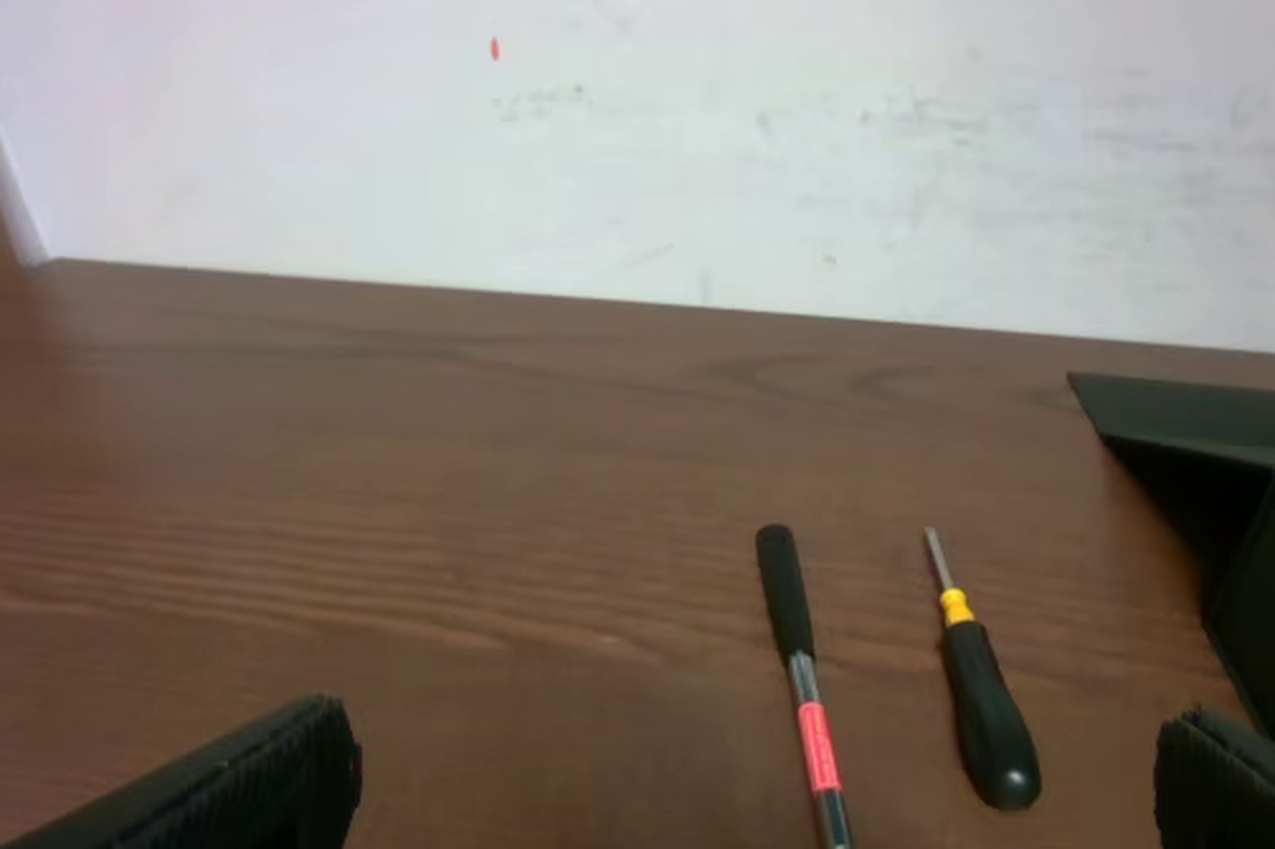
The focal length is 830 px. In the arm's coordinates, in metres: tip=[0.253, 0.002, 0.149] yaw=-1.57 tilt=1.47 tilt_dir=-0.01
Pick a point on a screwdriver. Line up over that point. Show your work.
Screwdriver: pixel (994, 738)
Where the gripper would land: below the image
Offset right in the image ~ 0.090 m
Offset up in the image ~ 0.124 m
Image right, in the arm's axes = (cos(yaw), sin(yaw)) = (cos(-1.57), sin(-1.57)) = (0.001, -1.000)
Image up, in the arm's axes = (-sin(yaw), cos(yaw)) = (1.000, 0.001)
Move = offset right * image right + offset up * image up = 0.090 * (0.001, -1.000) + 0.124 * (1.000, 0.001) = (0.124, -0.090) m
Goal = tip + move = (0.253, 0.002) + (0.124, -0.090) = (0.377, -0.088) m
Length of the move = sqrt(0.124**2 + (-0.090)**2) = 0.153 m
Already lined up (within 0.02 m)? 0.153 >= 0.02, so no
